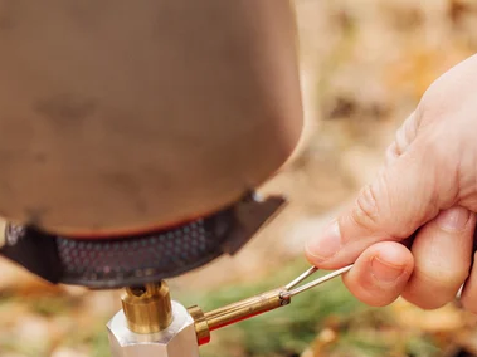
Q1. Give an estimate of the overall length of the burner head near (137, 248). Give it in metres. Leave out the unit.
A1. 0.081

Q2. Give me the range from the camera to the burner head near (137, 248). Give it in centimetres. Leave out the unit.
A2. 37.5

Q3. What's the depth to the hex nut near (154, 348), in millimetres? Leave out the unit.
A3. 421

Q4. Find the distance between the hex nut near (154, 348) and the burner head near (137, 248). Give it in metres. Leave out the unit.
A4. 0.056

